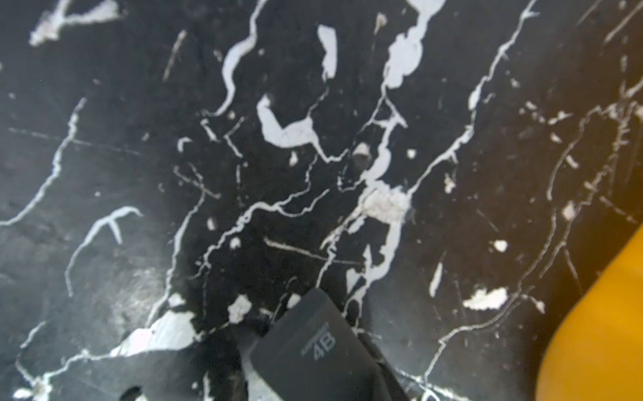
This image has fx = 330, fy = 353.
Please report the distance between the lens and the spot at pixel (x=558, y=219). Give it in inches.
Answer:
4.1 inches
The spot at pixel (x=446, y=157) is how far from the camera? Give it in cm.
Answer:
9.3 centimeters
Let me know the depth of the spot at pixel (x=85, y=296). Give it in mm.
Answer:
82 millimeters
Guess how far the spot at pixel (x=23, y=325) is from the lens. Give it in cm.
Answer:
8.1 centimeters
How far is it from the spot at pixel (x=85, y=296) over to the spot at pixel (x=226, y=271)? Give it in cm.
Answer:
3.6 centimeters
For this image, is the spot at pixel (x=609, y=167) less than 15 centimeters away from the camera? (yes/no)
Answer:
Yes
